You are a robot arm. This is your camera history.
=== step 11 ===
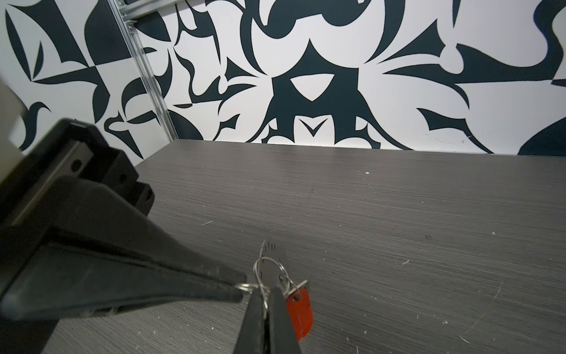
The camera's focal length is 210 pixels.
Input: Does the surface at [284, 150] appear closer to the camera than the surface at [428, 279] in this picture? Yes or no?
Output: No
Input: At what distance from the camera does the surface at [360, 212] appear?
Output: Roughly 38.9 cm
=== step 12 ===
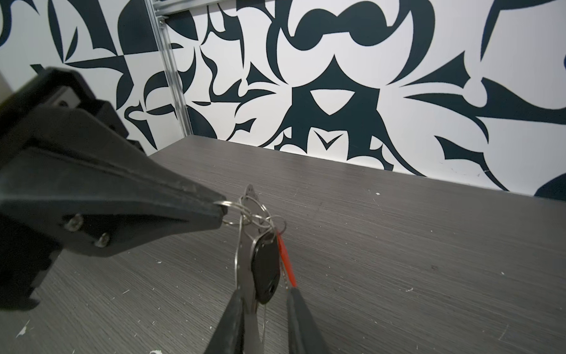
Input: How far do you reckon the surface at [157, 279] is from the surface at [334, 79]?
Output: Roughly 54.3 cm
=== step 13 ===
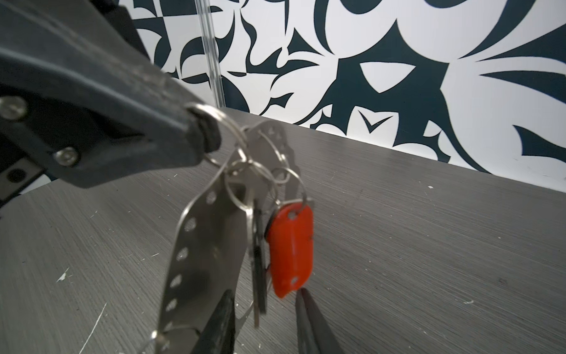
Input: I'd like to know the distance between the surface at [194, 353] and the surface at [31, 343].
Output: Roughly 33.7 cm
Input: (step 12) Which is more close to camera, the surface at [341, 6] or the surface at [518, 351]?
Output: The surface at [518, 351]
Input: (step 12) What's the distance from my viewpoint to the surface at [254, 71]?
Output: Roughly 61.7 cm
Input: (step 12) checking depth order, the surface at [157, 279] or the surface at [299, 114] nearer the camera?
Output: The surface at [157, 279]
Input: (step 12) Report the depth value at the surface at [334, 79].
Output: Roughly 53.4 cm
